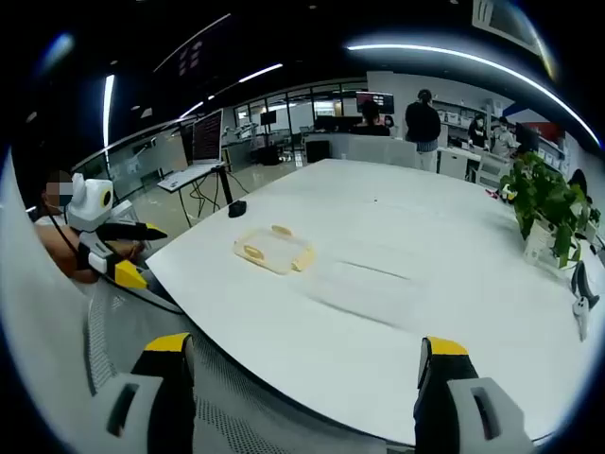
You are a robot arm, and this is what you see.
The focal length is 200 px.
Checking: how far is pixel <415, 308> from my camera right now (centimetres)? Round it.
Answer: 28 cm
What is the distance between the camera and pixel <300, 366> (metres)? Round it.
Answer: 0.23 m
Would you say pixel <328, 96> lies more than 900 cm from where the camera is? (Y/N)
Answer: N
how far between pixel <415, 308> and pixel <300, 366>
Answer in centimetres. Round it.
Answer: 20 cm
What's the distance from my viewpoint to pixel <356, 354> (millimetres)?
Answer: 232 mm
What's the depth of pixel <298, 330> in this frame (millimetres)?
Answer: 276 mm
